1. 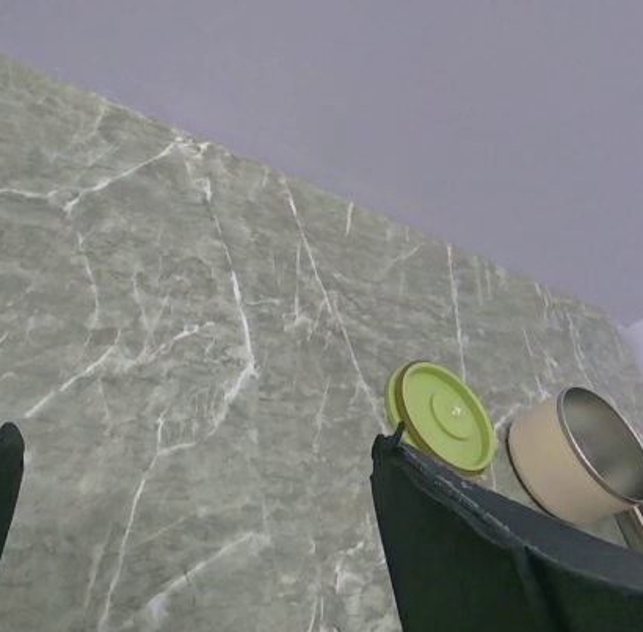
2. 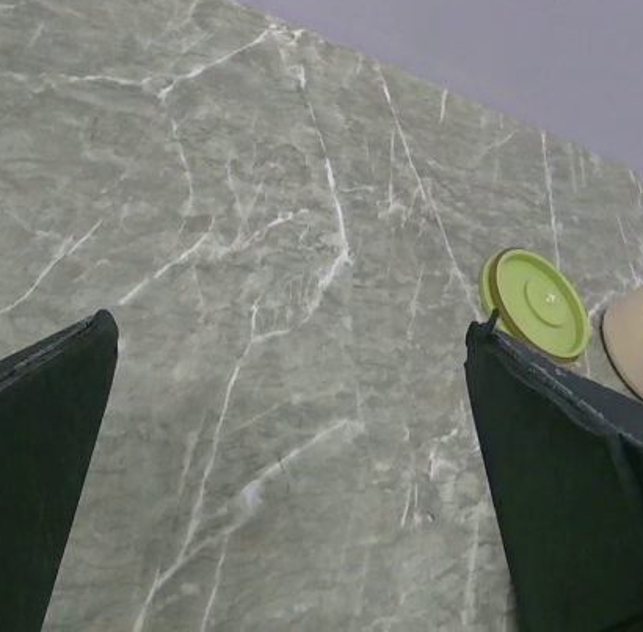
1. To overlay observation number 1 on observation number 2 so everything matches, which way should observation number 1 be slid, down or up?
up
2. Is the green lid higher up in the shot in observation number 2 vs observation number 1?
yes
